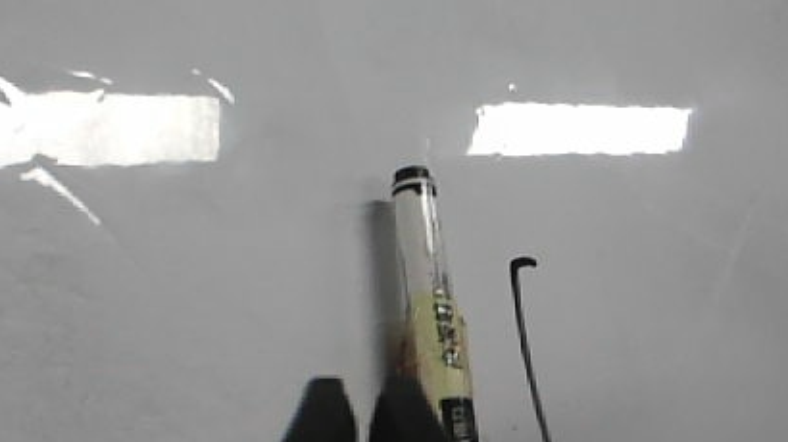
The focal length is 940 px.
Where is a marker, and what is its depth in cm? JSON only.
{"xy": [427, 291], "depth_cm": 30.6}
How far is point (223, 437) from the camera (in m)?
0.26
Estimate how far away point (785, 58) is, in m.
0.56
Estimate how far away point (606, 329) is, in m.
0.36
